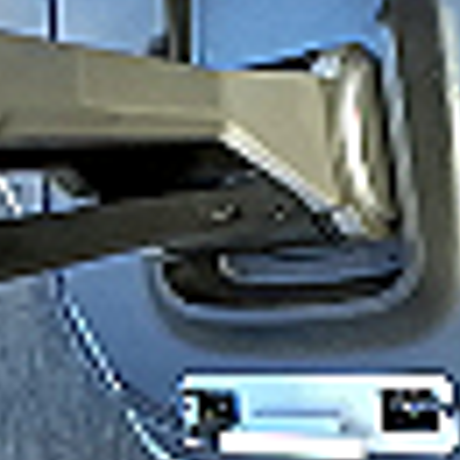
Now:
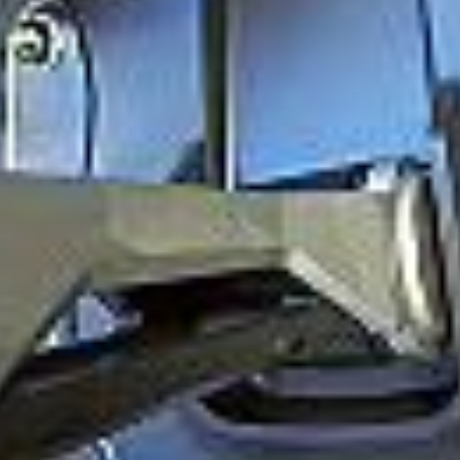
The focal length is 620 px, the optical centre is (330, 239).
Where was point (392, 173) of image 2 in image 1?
[340, 57]
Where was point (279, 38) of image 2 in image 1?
out of view
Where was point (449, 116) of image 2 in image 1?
[399, 3]
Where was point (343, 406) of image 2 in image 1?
[303, 290]
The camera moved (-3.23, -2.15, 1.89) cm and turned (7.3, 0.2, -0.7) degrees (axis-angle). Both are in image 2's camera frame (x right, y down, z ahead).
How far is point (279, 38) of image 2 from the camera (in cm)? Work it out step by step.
Same point in image 1: out of view, so can't triangulate
Estimated depth ≈ 52.1 cm
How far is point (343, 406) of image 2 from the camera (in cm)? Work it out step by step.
Same point in image 1: (303, 290)
Lens distortion: small
With the camera's turn undone = (303, 290) rotated by (-7.3, -0.2, 0.7) degrees = (299, 370)
Parallax in x = 299 - 343 = -44 px
Pixels from centre = 299 - 330 = -31 px
Depth = (focal length * move right - pixels from centre * move ahead) / parallax = (620 * (-3.23) - (-31) * 1.89) / (-44) = (-2002.6 - (-58.59)) / (-44) = -1944.01 / (-44) = 44.2 cm
